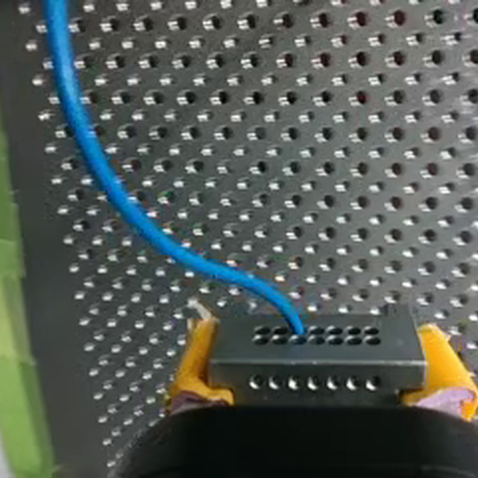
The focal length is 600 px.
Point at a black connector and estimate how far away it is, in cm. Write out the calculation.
Pixel: (317, 357)
Edge pixels: (210, 355), (425, 358)
Size in pixels = √((425 - 210)² + (358 - 355)²) = 215 px
Physical size ≈ 4.0 cm
Distance = focal length × physical size / size in pixels = 600 × 4.0 / 215 = 11.2 cm
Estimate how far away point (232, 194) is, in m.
0.37
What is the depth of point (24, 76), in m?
0.36
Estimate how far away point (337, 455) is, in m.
0.08
